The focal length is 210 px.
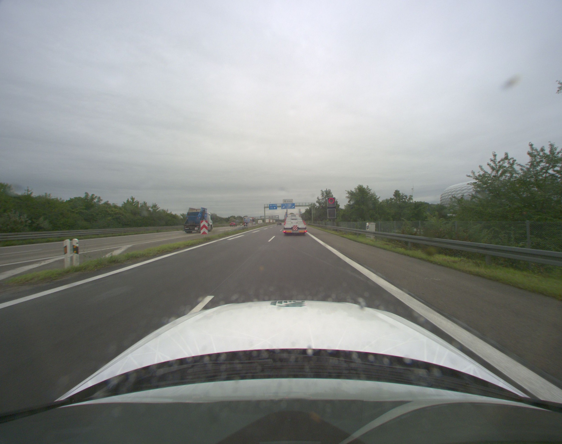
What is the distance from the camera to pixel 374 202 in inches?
1829

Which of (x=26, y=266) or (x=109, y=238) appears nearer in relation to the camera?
(x=26, y=266)

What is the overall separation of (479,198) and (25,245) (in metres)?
32.5

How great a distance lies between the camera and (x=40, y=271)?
630 centimetres

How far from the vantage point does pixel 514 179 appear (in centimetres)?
1252

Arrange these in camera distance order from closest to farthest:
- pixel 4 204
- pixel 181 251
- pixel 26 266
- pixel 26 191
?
pixel 26 266 < pixel 181 251 < pixel 4 204 < pixel 26 191

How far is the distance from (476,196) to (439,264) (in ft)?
40.2

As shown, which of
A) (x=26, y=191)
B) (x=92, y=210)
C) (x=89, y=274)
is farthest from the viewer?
(x=92, y=210)

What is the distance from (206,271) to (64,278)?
12.6 ft

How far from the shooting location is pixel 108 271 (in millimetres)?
6976

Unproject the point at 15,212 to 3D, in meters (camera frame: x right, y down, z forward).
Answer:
(-24.39, -0.75, 19.01)

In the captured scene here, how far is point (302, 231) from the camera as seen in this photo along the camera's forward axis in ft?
71.7

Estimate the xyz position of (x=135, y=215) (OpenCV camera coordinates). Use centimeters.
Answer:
(-2543, -92, 3580)

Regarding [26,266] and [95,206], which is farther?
[95,206]

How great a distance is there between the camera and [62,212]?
23438 millimetres

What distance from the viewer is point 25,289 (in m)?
5.09

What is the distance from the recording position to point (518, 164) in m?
12.0

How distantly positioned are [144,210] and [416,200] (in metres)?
72.0

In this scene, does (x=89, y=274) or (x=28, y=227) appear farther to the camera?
(x=28, y=227)

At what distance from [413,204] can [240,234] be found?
52.4m

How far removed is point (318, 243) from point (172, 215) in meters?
44.4

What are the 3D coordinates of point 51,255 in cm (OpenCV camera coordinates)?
(-1154, 172, 1040)

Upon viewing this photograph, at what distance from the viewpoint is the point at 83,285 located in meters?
5.36
